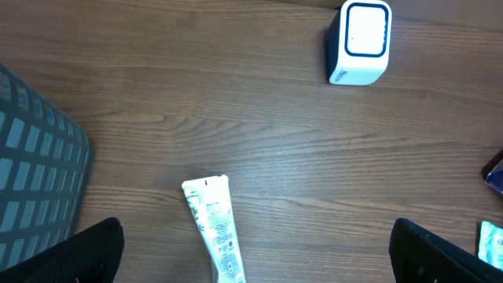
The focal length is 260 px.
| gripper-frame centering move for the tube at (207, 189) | left by 0.069 meters and down by 0.162 meters |
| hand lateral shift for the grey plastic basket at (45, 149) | left by 0.218 meters |
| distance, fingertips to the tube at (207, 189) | 0.301 meters |
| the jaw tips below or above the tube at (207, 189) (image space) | below |
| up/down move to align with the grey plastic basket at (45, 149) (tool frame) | down by 0.052 meters |
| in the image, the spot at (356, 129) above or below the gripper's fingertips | above |
